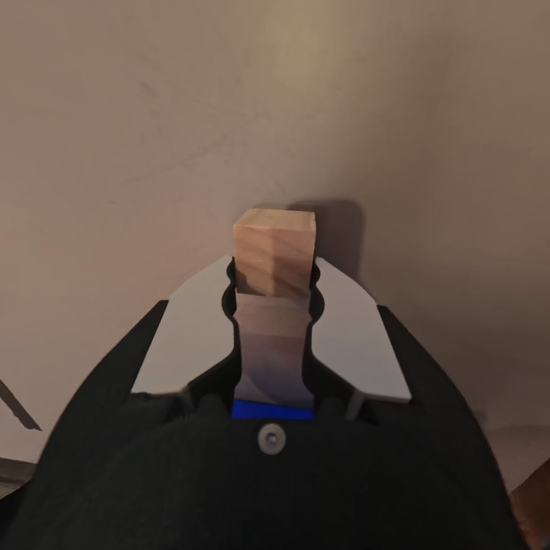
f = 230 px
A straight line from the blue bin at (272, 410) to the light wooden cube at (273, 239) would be 7.3 inches long.
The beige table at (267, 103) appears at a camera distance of 4.7 inches.
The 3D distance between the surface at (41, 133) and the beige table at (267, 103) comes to 5.3 inches.
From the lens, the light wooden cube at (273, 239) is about 4.4 inches away.
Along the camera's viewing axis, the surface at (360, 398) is 2.4 inches out.
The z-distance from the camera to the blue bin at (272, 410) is 8.8 inches.
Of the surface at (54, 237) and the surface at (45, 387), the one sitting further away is the surface at (45, 387).
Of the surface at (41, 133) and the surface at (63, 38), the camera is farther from the surface at (41, 133).
